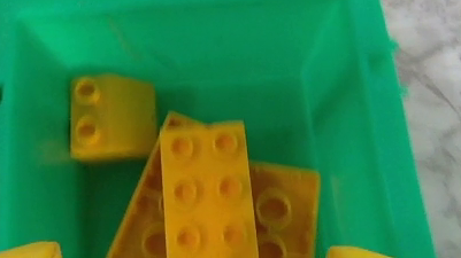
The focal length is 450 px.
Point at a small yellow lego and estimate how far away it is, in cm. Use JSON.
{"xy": [114, 107], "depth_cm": 17.9}
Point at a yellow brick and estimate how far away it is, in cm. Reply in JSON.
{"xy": [137, 256], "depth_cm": 16.8}
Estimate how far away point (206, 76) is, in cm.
19.8
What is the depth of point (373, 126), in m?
0.124
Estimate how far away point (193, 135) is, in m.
0.165
